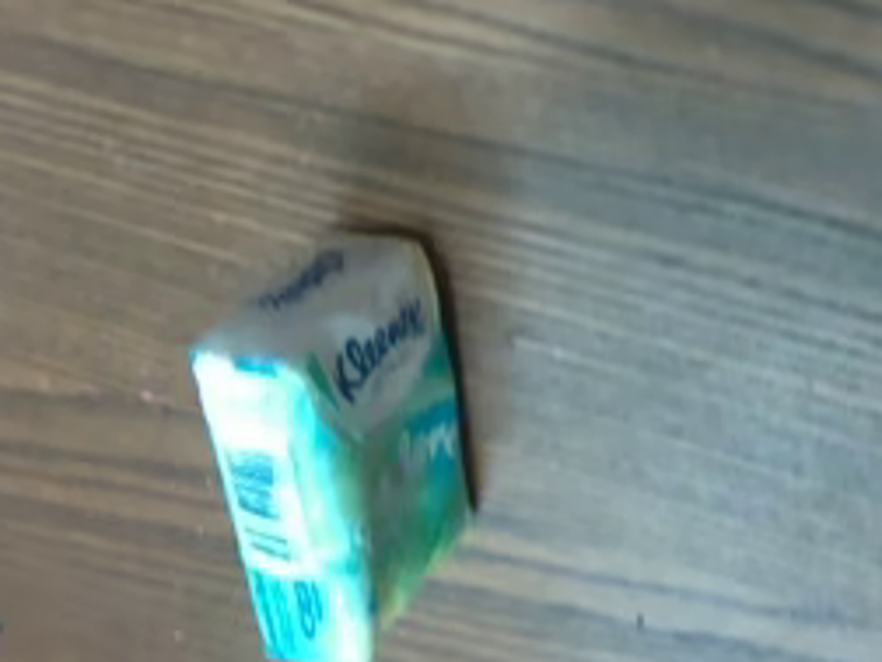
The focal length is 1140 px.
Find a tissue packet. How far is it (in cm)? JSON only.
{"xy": [327, 369], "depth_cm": 19.9}
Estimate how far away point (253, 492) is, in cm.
20.7
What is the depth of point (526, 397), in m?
0.243
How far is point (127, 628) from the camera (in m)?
0.329
